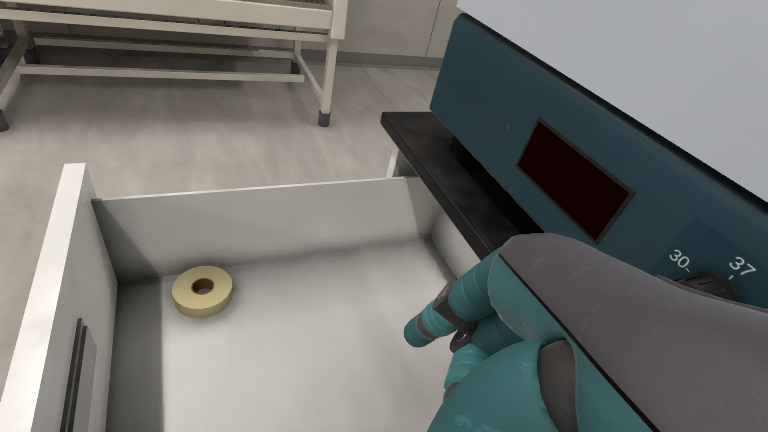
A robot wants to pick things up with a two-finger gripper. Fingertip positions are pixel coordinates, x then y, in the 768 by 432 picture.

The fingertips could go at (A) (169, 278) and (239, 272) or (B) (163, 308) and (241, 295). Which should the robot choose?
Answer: B

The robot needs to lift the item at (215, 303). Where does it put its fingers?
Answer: [[167, 303], [238, 288]]

